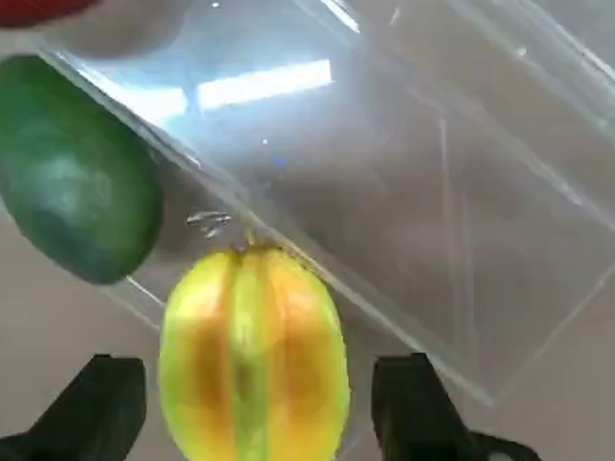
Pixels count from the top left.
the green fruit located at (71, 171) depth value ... 7 inches
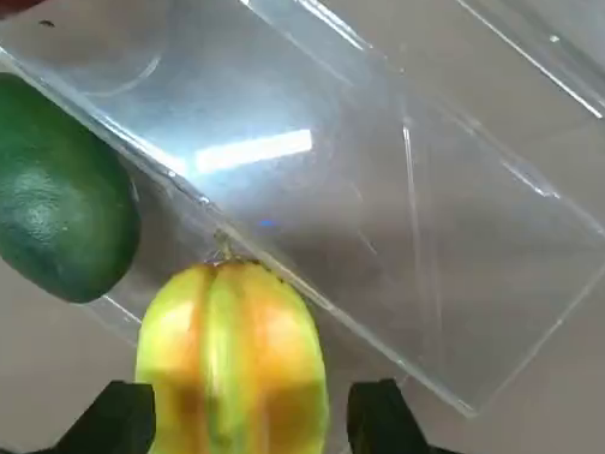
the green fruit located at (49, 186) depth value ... 6 inches
